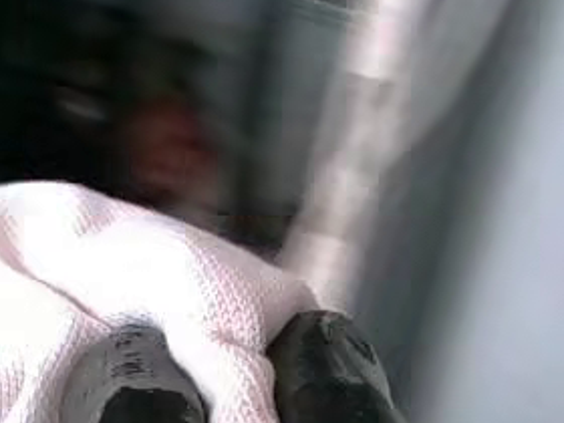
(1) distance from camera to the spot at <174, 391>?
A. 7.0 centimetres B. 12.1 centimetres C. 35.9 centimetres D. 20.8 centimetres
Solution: A. 7.0 centimetres
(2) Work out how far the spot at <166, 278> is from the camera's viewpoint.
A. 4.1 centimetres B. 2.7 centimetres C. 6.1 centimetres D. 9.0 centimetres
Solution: D. 9.0 centimetres
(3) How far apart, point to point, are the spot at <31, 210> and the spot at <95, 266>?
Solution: 1.6 centimetres
